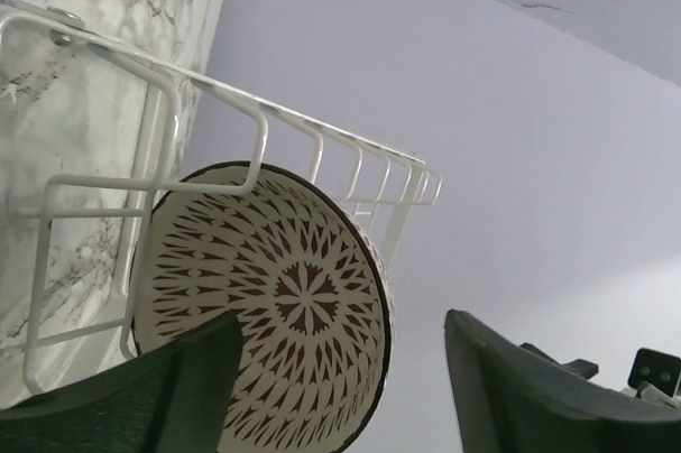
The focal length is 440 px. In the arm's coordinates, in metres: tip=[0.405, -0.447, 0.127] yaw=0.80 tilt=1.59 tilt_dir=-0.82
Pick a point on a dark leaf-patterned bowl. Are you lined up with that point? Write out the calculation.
Dark leaf-patterned bowl: at (277, 256)
Where the gripper would land if lowered vertically: left of the picture
Error right in the picture ≈ -0.015 m (as if seen from straight overhead; perspective puts the point's pixel right of the landing spot)
Error up in the picture ≈ -0.033 m
Picture right, in the arm's axes = (cos(yaw), sin(yaw)) = (cos(0.80), sin(0.80)) = (0.697, 0.717)
Picture up, in the arm's axes = (-sin(yaw), cos(yaw)) = (-0.717, 0.697)
Move = error right · picture right + error up · picture up = -0.015 · (0.697, 0.717) + (-0.033) · (-0.717, 0.697) = (0.013, -0.034) m
Target = tip + move = (0.405, -0.447) + (0.013, -0.034) = (0.418, -0.481) m
Distance to move = √(0.013² + (-0.034)²) = 0.036 m
Lined up (within 0.02 m)? 0.036 ≥ 0.02, so no
